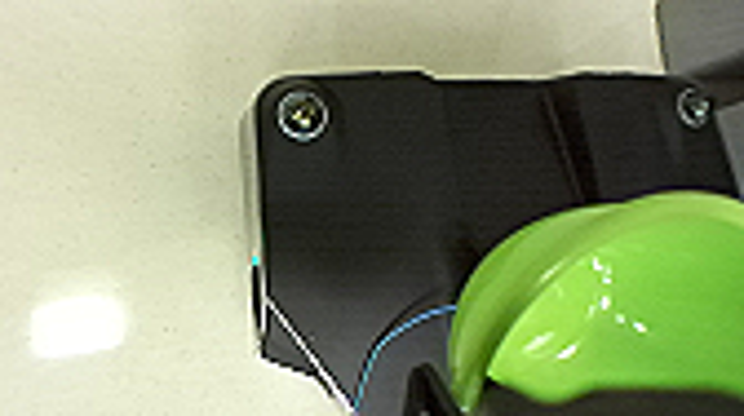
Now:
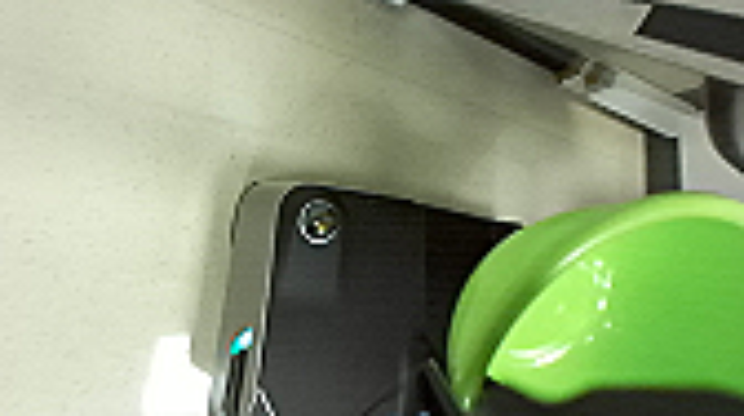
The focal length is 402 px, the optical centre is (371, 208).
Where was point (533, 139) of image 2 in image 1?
out of view
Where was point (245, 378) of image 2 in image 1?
[259, 288]
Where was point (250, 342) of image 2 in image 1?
[256, 257]
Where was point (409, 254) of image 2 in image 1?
[424, 133]
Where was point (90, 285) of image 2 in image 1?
[142, 241]
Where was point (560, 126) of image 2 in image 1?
out of view
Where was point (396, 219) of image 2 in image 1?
[400, 96]
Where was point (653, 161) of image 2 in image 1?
out of view
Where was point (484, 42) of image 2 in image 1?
out of view
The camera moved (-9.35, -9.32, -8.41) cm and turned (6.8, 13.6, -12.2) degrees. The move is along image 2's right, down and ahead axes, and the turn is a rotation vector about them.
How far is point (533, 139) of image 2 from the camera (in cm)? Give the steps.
In image 1: out of view, so can't triangulate
Estimated depth ~ 117.1 cm
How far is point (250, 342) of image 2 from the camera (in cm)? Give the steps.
In image 1: (256, 257)
Lens distortion: small
Corrected for the turn = (256, 257) rotated by (-6.8, -13.6, 12.2) degrees = (125, 274)
Disparity in x = 125 - 250 = -125 px
Pixels from centre = 125 - 371 = -246 px
Depth = (focal length * move right - pixels from centre * move ahead) / disparity = (402 * (-9.35) - (-246) * (-8.41)) / (-125) = (-3758.7 - 2068.86) / (-125) = -5827.56 / (-125) = 46.6 cm
